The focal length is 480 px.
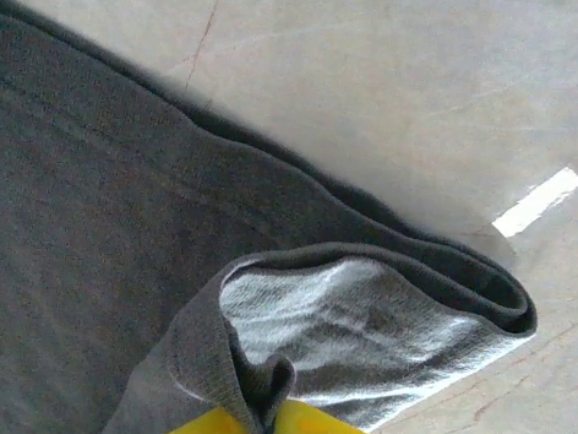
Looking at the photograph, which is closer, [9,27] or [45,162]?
[9,27]

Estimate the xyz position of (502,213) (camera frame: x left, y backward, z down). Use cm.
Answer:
(-5.3, -12.3, -0.1)

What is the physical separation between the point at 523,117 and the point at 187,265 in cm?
9.7

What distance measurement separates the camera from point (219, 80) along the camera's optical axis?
114mm

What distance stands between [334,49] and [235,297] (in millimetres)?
63

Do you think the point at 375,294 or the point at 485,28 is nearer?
the point at 485,28

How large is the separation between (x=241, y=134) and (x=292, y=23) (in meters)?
0.029

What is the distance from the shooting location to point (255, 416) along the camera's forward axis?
8.0cm

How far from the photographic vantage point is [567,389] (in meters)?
0.153

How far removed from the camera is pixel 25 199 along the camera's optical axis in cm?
14.2

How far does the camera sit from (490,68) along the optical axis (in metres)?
0.105

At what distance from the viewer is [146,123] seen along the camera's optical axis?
0.121 m

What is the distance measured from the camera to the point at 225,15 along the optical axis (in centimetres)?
10.6

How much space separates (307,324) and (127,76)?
0.079 meters

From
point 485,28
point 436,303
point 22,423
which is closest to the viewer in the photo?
point 485,28

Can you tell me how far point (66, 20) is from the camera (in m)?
0.111

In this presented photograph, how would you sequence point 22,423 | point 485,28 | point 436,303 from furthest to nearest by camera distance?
point 22,423 > point 436,303 > point 485,28

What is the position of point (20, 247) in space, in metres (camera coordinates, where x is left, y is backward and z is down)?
(0.089, -0.153, 0.010)

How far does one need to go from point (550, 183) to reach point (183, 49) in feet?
0.299

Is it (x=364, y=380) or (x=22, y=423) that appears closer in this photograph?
(x=364, y=380)

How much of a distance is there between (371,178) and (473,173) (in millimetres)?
24

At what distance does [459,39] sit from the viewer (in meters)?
0.103

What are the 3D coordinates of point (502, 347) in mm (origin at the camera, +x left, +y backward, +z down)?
(-55, -125, 34)
